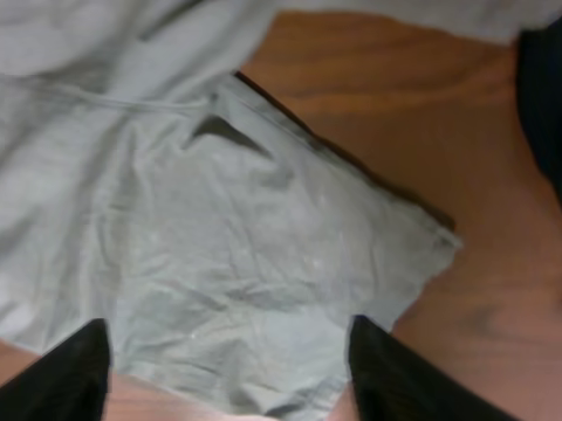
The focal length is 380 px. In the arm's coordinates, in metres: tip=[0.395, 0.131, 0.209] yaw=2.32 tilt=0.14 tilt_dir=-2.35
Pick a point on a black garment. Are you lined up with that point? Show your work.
Black garment: at (561, 50)
Going straight down, the gripper lands at: (229, 175)
Error right in the picture ≈ 0.234 m
Error up in the picture ≈ 0.093 m
Picture right, in the arm's axes = (cos(yaw), sin(yaw)) = (cos(2.32), sin(2.32)) = (-0.681, 0.732)
Picture up, in the arm's axes = (-sin(yaw), cos(yaw)) = (-0.732, -0.681)
Move = error right × picture right + error up × picture up = 0.234 × (-0.681, 0.732) + 0.093 × (-0.732, -0.681) = (-0.227, 0.108) m
Goal = tip + move = (0.395, 0.131) + (-0.227, 0.108) = (0.168, 0.239) m
Length of the move = √((-0.227)² + 0.108²) = 0.251 m
Lined up (within 0.02 m)? 0.251 ≥ 0.02, so no
